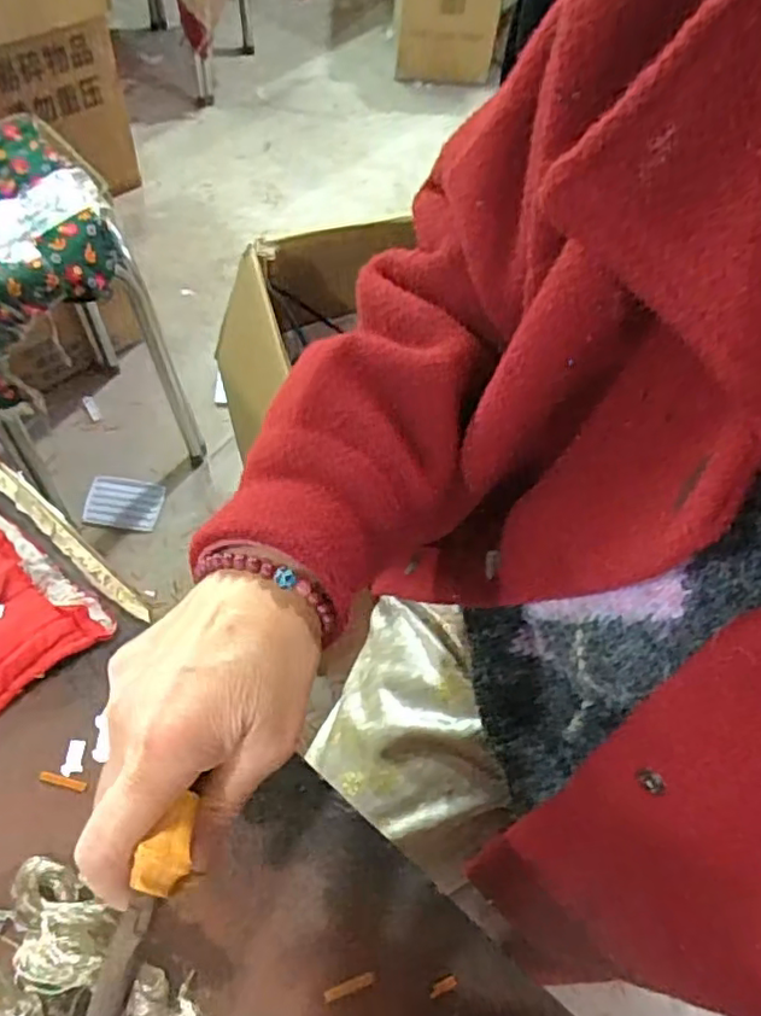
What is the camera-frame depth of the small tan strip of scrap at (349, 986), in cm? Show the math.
Edges: (323, 999), (375, 976)
Physical span parallel to the image plane ≈ 2.3 cm
Span in the image = √((375 - 323)² + (999 - 976)²) = 57 px
Focal length ≈ 710 px
Distance = focal length × physical span / span in the image = 710 × 2.3 / 57 = 28.6 cm
